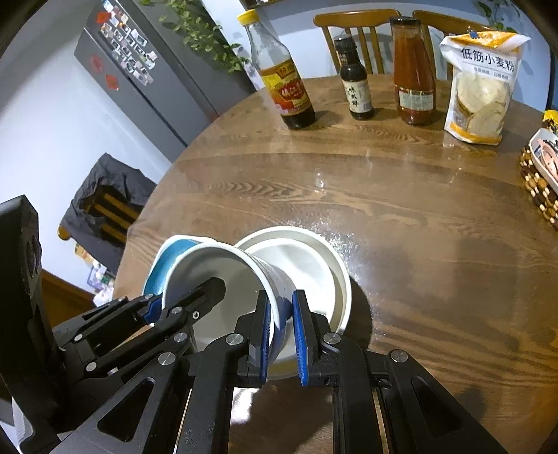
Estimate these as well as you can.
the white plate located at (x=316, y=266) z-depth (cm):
19.1
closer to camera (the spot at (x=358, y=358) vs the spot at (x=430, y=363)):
spot at (x=358, y=358)
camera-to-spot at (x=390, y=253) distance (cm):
21.9
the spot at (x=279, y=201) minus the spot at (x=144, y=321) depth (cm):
20.4
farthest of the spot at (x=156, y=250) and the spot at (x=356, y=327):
spot at (x=156, y=250)
